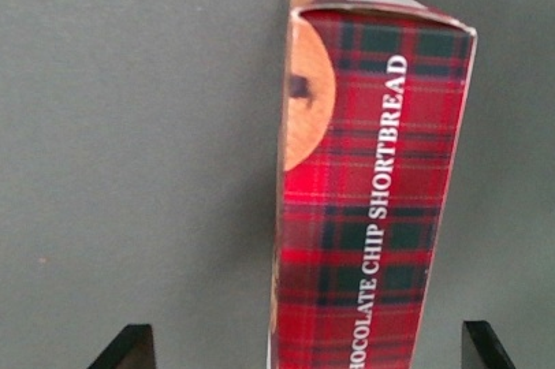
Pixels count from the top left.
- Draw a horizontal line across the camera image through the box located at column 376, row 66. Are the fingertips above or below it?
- Below.
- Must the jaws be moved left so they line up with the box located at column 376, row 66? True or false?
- False.
